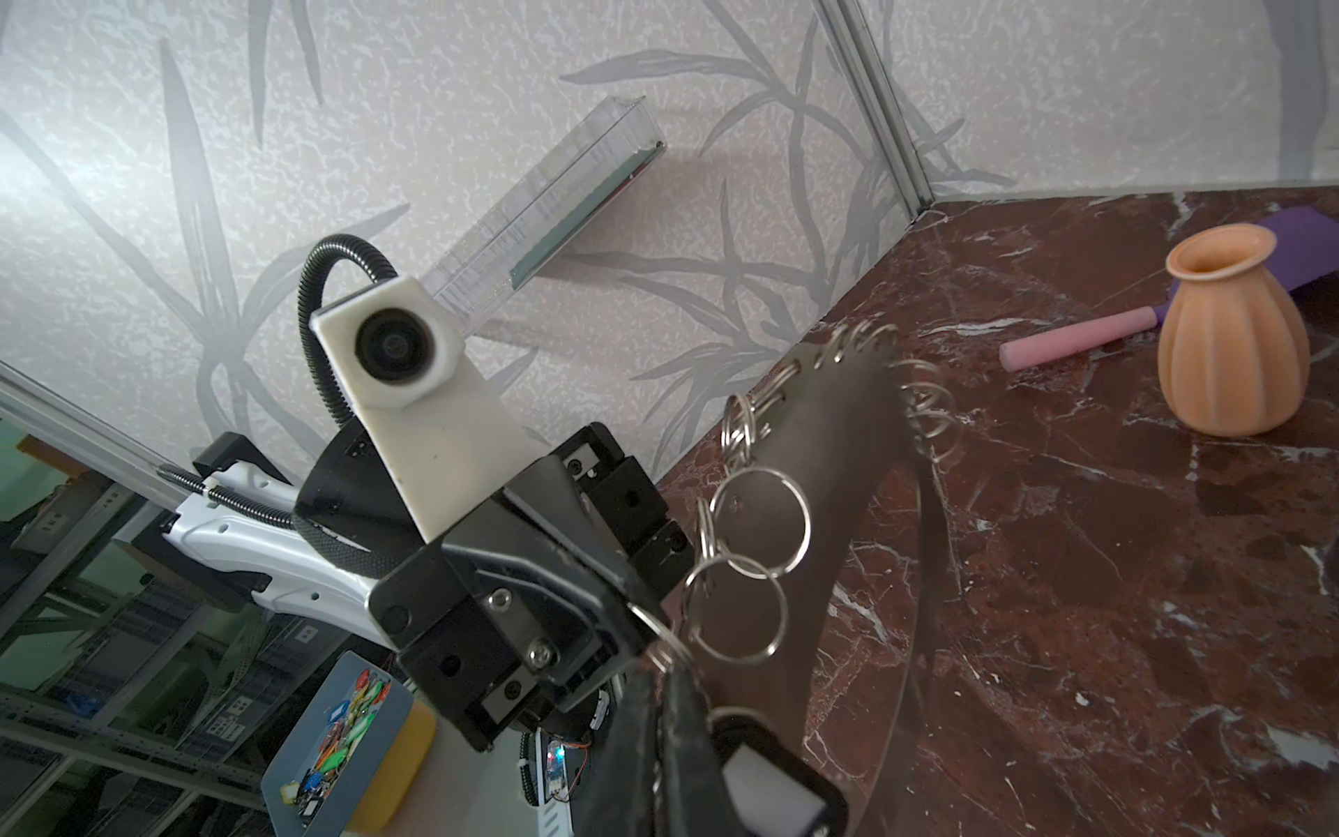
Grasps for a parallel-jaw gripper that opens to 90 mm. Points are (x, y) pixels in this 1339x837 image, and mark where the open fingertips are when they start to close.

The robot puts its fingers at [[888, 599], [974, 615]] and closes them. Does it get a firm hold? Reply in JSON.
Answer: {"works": true}

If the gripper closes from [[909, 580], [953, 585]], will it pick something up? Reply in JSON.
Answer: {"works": true}

